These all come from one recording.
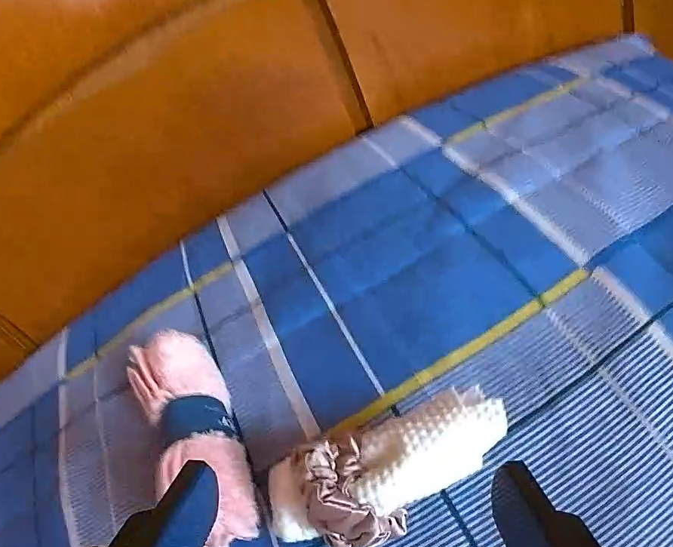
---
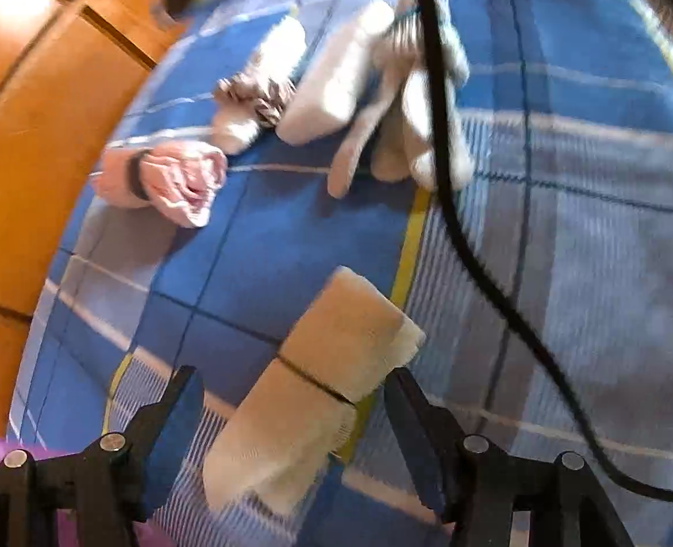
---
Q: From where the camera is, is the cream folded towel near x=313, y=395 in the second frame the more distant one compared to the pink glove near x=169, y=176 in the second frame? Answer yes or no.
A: No.
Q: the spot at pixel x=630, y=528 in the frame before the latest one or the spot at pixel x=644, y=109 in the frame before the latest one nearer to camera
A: The spot at pixel x=630, y=528 in the frame before the latest one.
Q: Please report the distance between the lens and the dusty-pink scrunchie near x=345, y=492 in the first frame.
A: 16 cm.
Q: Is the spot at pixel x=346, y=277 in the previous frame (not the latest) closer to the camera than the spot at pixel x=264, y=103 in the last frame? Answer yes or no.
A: No.
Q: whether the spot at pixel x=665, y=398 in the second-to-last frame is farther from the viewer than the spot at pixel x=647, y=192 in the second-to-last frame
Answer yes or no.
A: No.
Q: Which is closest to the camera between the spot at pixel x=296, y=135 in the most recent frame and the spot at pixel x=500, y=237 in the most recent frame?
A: The spot at pixel x=500, y=237 in the most recent frame.
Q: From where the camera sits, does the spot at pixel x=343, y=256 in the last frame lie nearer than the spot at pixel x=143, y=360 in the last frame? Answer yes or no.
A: Yes.
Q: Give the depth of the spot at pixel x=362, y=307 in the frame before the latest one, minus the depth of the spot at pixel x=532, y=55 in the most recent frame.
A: 11 cm.
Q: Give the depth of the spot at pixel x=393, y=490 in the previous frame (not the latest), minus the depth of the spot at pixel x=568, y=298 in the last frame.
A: 5 cm.
